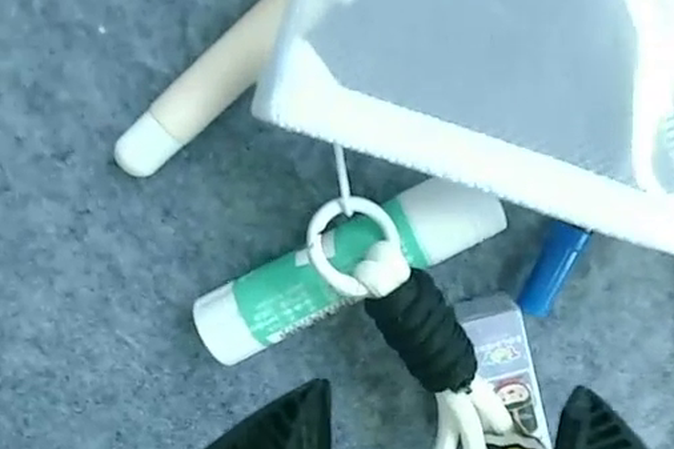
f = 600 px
Input: How much length does the pen have? Give it in cm.
Output: 5.3
Input: Give the 3D distance separating the glue stick @ (x=291, y=292) and the marker @ (x=549, y=267). Give it in cm.
Output: 6.8
